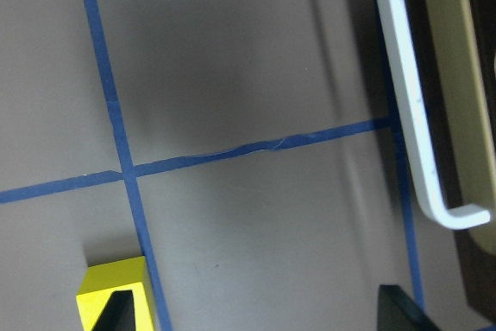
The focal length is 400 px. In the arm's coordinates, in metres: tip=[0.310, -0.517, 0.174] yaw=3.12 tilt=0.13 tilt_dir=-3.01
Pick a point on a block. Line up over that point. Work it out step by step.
Block: pixel (127, 274)
Going straight down, the gripper lands at: (211, 200)
Error right in the image ≈ -0.071 m
Error up in the image ≈ -0.055 m
Image right, in the arm's axes = (cos(yaw), sin(yaw)) = (cos(3.12), sin(3.12)) = (-1.000, 0.022)
Image up, in the arm's axes = (-sin(yaw), cos(yaw)) = (-0.022, -1.000)
Move = error right × image right + error up × image up = -0.071 × (-1.000, 0.022) + (-0.055) × (-0.022, -1.000) = (0.072, 0.053) m
Goal = tip + move = (0.310, -0.517) + (0.072, 0.053) = (0.382, -0.464) m
Distance to move = √(0.072² + 0.053²) = 0.089 m
Lined up to begin with (within 0.02 m)? 0.089 ≥ 0.02, so no
